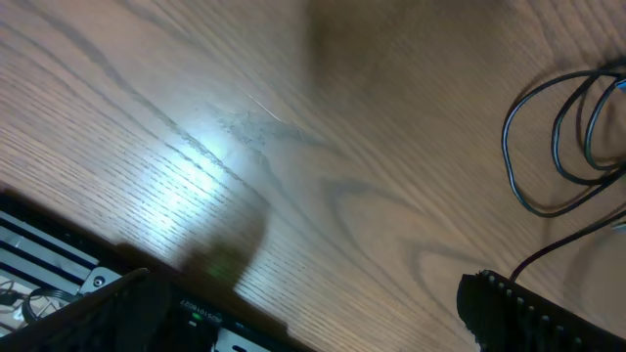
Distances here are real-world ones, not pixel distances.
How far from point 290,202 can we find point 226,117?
97 mm

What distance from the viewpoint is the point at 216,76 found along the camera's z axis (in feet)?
0.866

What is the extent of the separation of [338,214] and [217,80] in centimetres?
16.4

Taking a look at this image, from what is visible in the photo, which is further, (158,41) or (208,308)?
(208,308)

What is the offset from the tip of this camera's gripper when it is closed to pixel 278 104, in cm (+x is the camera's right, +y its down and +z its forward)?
(-3.1, -9.7, 18.0)

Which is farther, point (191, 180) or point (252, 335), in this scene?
point (252, 335)

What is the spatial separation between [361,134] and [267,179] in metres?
0.095

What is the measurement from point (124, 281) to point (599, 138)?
40.8 cm

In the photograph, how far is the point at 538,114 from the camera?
0.299 metres

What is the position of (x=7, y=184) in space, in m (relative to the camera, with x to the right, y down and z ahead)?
(-0.269, 0.007, 0.275)

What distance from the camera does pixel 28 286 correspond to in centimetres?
28.2

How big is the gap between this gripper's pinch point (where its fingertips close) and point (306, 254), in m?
0.231

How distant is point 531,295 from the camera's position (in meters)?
0.071

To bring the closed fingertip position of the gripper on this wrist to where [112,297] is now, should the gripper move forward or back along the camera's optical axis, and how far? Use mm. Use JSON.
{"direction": "back", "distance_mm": 24}

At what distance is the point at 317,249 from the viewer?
321mm

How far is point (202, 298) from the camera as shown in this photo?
0.322m

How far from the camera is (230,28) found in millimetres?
254

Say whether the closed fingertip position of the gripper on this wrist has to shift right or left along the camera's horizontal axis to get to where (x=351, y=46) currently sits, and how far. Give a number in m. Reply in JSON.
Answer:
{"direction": "right", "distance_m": 0.031}

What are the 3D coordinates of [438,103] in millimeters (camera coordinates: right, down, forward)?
(112, -67, 287)

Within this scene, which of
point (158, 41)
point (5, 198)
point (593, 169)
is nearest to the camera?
point (158, 41)

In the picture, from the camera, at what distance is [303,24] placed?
0.846ft

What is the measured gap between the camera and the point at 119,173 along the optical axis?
0.281 metres

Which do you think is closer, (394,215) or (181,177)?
(181,177)

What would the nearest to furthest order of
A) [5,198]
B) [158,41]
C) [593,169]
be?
[158,41]
[5,198]
[593,169]

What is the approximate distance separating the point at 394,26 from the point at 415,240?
204 millimetres

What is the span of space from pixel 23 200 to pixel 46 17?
159 mm

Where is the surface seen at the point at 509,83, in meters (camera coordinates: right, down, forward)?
(0.177, -0.085, 0.288)
